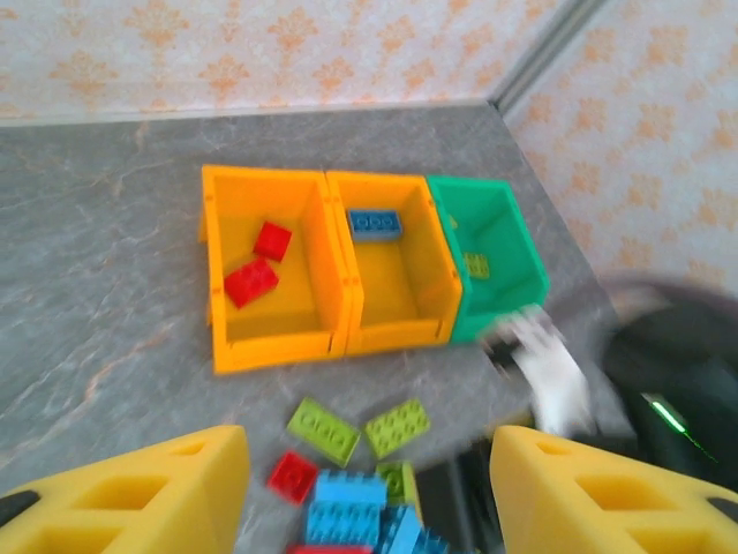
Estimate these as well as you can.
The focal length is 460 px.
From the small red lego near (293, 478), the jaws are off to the right as seen in the photo.
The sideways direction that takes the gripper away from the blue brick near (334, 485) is right.
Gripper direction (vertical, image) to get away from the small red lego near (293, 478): up.
